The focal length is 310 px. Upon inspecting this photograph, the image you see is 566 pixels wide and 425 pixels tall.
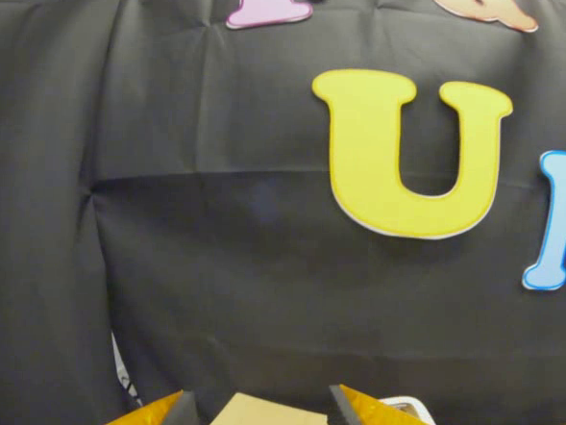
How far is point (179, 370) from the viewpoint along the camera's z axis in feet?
2.197

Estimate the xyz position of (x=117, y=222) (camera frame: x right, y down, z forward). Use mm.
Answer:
(-390, 15, 654)

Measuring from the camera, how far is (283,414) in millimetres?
545

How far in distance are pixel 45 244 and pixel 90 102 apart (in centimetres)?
41.3

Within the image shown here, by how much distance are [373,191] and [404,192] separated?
0.055 meters

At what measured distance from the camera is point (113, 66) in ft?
2.076

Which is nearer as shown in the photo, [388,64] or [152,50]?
[388,64]

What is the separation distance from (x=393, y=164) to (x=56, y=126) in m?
0.717

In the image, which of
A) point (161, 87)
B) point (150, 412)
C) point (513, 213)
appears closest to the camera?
point (150, 412)

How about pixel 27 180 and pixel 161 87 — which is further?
pixel 161 87

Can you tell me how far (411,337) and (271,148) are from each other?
0.502m

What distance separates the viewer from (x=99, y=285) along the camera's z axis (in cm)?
65.0

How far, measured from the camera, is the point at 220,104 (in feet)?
1.907

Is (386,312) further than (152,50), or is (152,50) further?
(152,50)

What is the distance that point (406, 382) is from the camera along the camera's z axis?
1.768ft

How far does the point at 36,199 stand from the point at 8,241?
0.124 metres

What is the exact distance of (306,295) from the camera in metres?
0.571

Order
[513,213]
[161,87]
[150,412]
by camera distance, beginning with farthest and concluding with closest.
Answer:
[161,87] > [513,213] > [150,412]

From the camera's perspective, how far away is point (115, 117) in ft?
2.093

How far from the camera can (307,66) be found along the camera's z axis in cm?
53.6

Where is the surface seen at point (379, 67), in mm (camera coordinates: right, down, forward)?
(181, -314, 499)

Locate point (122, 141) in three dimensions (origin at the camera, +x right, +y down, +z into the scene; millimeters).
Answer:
(-369, -203, 638)

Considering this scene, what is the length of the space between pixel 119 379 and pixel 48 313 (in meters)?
0.343
